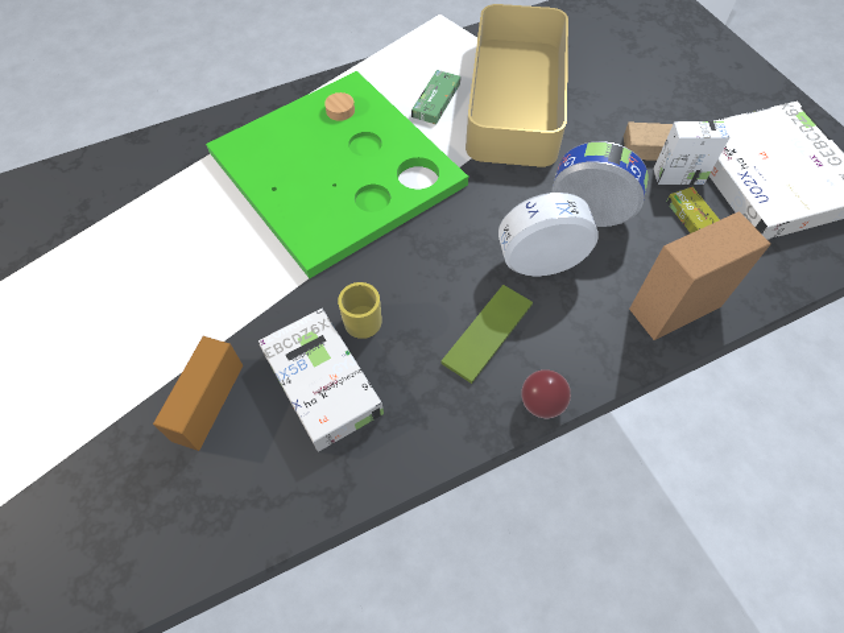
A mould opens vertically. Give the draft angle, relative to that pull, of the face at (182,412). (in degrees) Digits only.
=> 89
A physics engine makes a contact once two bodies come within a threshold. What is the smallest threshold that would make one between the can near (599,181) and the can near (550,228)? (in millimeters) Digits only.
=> 24
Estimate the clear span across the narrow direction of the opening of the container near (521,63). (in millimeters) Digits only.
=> 95
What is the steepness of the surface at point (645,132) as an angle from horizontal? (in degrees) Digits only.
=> 0
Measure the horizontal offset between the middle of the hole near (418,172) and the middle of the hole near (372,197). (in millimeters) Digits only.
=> 57
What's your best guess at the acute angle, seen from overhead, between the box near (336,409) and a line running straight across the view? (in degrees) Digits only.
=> 58
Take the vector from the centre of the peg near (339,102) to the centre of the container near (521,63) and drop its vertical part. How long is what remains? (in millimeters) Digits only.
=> 201
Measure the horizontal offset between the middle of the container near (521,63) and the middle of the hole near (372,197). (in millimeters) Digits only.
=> 225
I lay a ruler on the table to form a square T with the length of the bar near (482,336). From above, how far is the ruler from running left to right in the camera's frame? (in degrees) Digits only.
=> 37
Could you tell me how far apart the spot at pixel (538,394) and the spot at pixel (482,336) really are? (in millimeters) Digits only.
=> 85
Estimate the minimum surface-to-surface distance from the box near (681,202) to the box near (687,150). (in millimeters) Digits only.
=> 14
